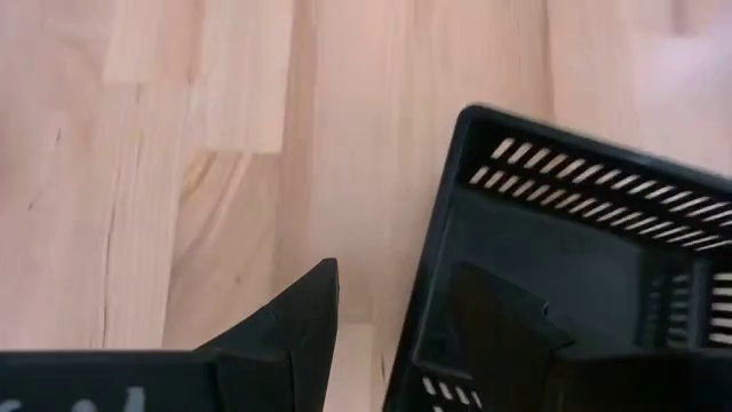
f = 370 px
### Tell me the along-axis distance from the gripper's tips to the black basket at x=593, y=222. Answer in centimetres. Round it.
7 cm

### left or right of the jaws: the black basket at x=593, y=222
right

